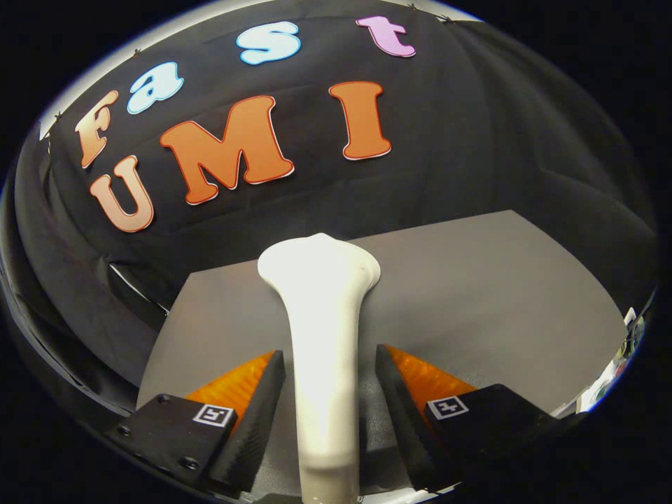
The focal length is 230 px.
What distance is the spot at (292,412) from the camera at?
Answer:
Maybe 12.3 centimetres.
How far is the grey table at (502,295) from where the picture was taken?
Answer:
The depth is 17.6 centimetres.
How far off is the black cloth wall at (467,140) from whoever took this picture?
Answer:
I'd say 69.4 centimetres.
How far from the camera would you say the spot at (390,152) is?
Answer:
It's 72.6 centimetres away.
